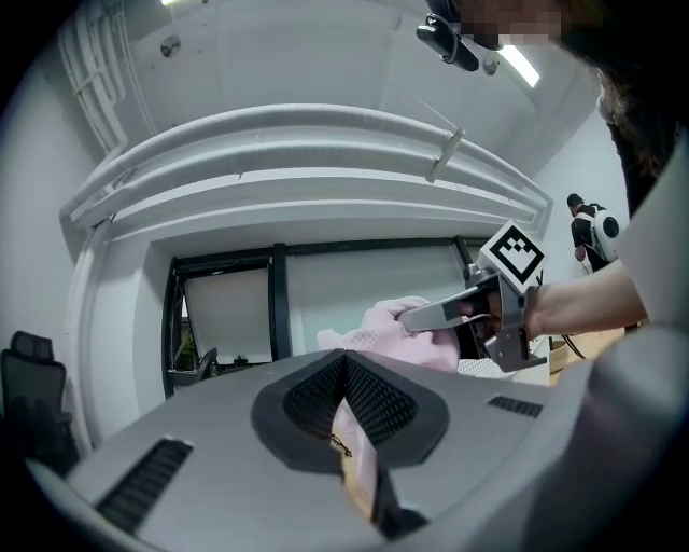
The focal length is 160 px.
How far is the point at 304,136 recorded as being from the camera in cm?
69.1

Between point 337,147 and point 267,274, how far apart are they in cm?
94.1

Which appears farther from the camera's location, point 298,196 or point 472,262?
point 472,262

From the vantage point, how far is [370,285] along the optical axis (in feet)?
4.042

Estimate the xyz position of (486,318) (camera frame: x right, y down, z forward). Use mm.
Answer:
(163, 51, 149)

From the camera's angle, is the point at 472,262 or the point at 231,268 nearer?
the point at 231,268

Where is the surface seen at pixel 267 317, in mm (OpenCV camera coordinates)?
(-564, 315, 1108)

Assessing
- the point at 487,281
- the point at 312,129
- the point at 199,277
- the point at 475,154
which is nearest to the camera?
the point at 487,281

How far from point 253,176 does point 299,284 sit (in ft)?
2.529

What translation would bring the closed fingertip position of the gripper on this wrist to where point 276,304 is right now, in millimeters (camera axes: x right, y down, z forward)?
(-435, 134, 853)

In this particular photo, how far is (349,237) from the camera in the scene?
1216 mm

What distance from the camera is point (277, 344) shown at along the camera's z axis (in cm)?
87.9

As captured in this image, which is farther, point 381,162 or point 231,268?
point 231,268

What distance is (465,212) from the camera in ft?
4.084

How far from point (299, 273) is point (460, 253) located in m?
1.527

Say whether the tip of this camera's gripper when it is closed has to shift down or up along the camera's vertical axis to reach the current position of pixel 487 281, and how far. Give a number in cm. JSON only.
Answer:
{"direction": "up", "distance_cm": 4.6}

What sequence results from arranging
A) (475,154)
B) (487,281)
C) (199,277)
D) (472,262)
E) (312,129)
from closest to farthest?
(487,281) < (312,129) < (475,154) < (199,277) < (472,262)

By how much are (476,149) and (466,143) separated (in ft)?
0.353

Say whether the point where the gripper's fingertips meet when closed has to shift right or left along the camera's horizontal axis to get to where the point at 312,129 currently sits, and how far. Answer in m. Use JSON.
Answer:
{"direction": "left", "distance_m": 0.170}

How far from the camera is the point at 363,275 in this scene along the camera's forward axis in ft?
4.105

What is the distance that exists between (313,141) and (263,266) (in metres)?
0.865

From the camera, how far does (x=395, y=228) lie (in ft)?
3.874

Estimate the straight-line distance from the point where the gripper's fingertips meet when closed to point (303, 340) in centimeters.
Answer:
102.2

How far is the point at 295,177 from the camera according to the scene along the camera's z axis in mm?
884

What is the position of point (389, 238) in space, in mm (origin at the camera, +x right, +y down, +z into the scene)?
(376, -303, 1330)

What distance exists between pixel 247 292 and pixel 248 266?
197mm

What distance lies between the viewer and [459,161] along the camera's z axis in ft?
2.896
